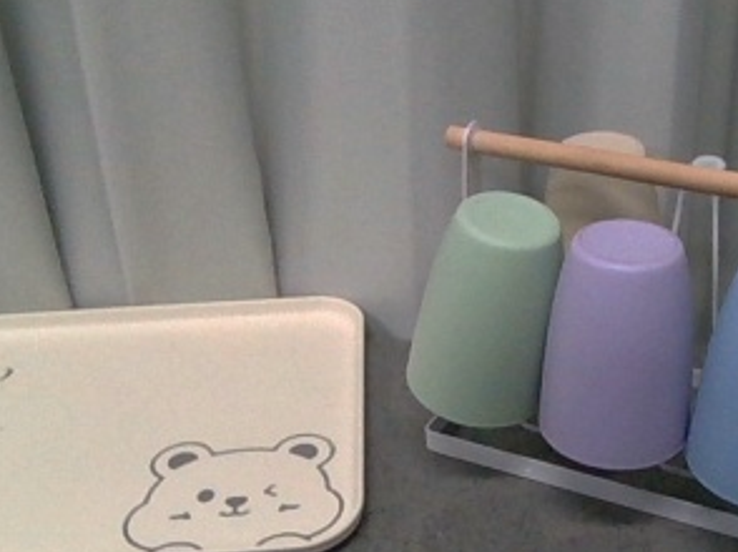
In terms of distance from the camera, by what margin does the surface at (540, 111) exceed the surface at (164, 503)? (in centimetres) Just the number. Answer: 11.1
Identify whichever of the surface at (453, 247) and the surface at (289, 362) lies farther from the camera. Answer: surface at (289, 362)
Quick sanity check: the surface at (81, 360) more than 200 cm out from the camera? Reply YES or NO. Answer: NO
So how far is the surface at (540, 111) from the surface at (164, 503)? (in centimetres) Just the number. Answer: 34.6
